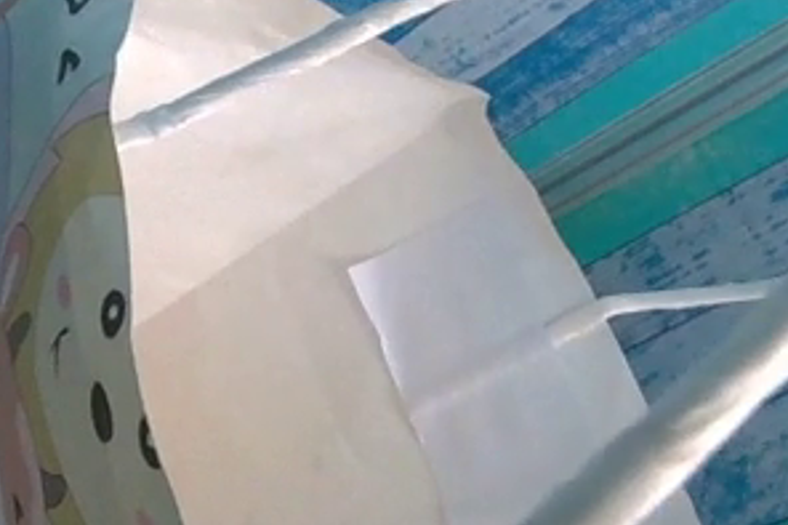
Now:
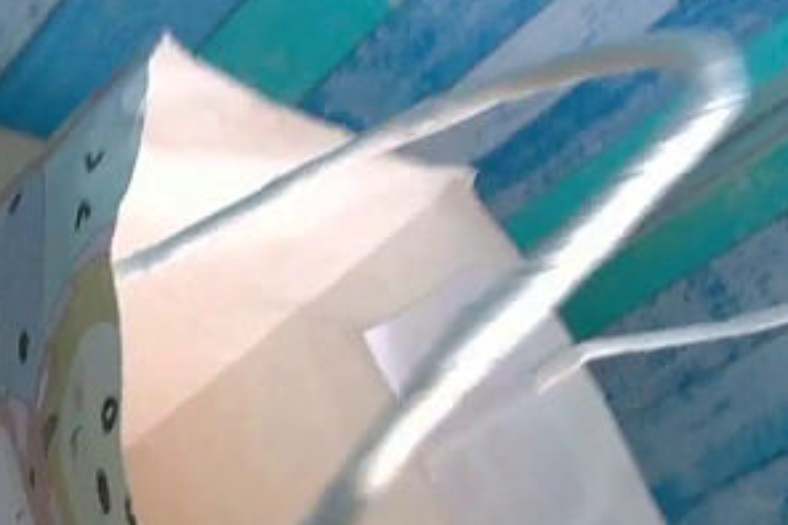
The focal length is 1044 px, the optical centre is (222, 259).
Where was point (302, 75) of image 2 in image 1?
hidden
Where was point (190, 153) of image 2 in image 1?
[176, 14]
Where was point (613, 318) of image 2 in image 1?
hidden
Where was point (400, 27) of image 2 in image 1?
out of view
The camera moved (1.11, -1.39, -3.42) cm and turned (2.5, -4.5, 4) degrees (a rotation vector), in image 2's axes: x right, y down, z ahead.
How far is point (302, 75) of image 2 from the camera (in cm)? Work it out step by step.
In image 1: hidden, so can't triangulate
Depth by eye ≈ 67.0 cm
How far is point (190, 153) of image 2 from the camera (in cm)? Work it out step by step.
In image 1: (176, 14)
Lens distortion: small
With the camera's turn undone = (176, 14) rotated by (-2.5, 4.5, -4) degrees = (243, 63)
Parallax in y = 63 - 153 = -90 px
Pixels from centre = 63 - 259 = -196 px
Depth = (focal length × move down - pixels from centre × move ahead) / parallax = (1044 × (-1.39) - (-196) × (-3.42)) / (-90) = (-1451.16 - 670.32) / (-90) = -2121.48 / (-90) = 23.6 cm
